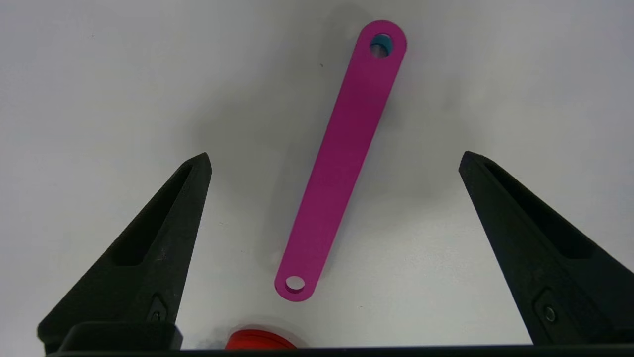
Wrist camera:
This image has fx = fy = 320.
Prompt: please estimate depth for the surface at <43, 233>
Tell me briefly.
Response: Approximately 17.0 centimeters.

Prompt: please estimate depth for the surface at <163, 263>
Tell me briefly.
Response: Approximately 8.0 centimeters.

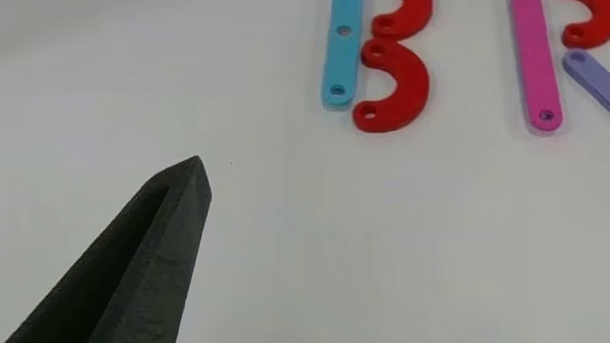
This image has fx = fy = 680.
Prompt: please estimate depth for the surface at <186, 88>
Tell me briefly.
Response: Approximately 42.8 centimeters.

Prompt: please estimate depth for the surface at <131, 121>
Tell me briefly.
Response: Approximately 41.9 centimeters.

